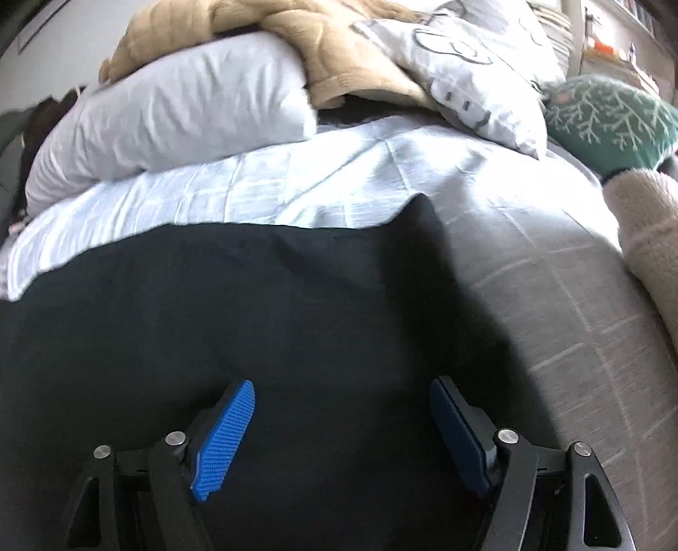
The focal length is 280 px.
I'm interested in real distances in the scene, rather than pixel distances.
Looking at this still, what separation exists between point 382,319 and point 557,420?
0.355 ft

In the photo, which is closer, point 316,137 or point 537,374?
point 537,374

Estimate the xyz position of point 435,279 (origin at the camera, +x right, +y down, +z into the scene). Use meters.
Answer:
(0.051, 0.002, 0.143)

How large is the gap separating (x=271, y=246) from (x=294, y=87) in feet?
0.938

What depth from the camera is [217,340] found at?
13.6 cm

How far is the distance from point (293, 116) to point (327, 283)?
11.29 inches

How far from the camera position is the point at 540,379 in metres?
0.114

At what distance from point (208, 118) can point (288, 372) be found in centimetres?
37.8

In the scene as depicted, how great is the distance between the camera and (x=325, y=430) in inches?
4.15

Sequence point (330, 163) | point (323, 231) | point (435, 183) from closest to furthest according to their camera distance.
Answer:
point (323, 231) → point (435, 183) → point (330, 163)

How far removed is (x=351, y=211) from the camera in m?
0.267

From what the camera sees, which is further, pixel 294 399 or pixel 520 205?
pixel 520 205

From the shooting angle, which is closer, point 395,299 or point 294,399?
point 294,399

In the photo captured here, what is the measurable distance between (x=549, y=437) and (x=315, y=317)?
0.135 meters

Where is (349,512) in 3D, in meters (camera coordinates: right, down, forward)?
(0.004, 0.091, 0.081)

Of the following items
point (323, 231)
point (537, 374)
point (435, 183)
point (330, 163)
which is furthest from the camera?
point (330, 163)

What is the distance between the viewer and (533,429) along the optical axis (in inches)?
3.70

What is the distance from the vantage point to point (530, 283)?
15.3 centimetres

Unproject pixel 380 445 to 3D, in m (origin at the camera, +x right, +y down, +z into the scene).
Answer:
(0.017, 0.069, 0.101)

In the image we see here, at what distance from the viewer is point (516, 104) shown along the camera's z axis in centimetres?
31.9

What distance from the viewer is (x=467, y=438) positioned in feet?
0.232

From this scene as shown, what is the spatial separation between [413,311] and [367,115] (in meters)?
0.476

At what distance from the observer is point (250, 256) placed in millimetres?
173
